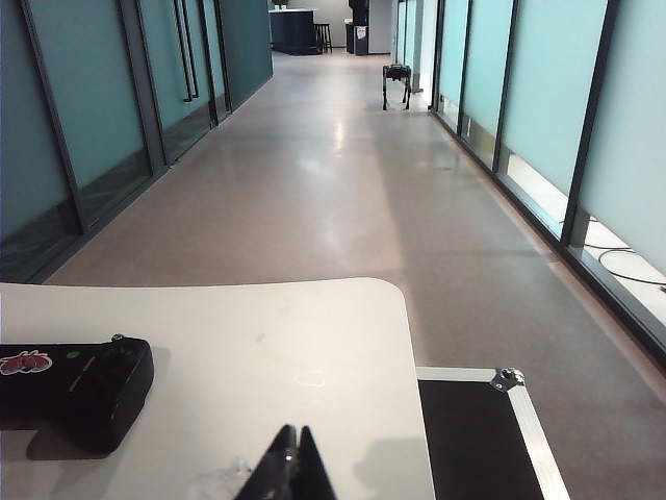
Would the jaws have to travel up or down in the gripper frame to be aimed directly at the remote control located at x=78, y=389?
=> Down
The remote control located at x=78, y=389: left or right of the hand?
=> Left
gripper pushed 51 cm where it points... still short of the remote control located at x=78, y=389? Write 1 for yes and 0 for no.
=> 0
